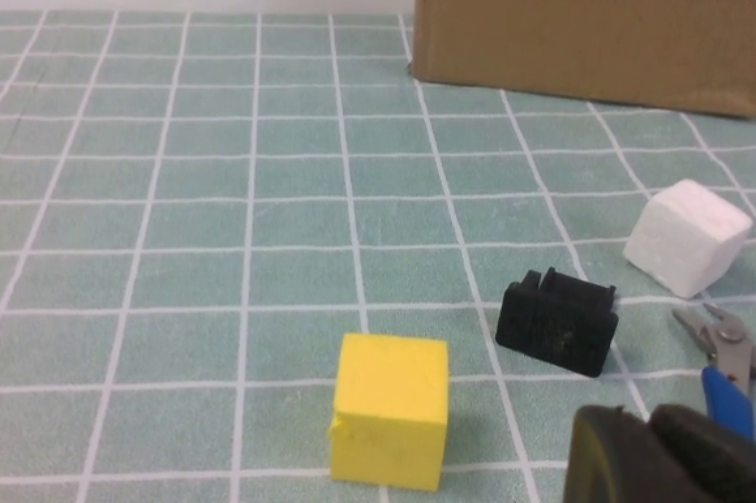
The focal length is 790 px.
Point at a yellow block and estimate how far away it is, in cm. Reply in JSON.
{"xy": [391, 411], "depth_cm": 23.8}
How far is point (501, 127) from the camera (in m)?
0.439
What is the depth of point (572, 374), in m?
0.298
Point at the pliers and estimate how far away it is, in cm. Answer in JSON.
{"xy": [724, 366], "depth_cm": 29.2}
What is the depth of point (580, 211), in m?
0.379
